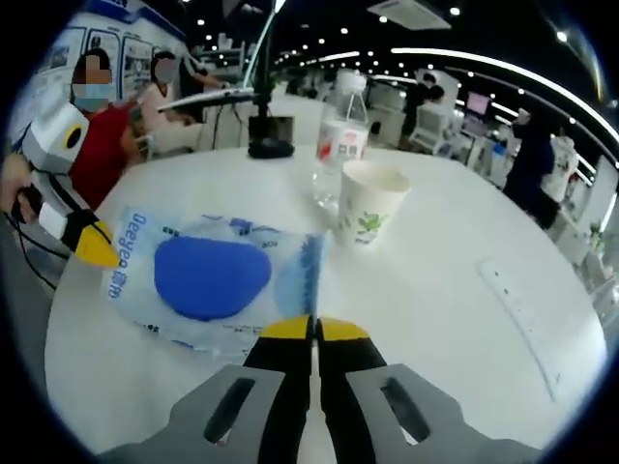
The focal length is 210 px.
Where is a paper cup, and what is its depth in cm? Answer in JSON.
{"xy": [374, 188], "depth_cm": 16.8}
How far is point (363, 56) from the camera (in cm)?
346.3
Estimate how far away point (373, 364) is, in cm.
6.0
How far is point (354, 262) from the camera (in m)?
0.203
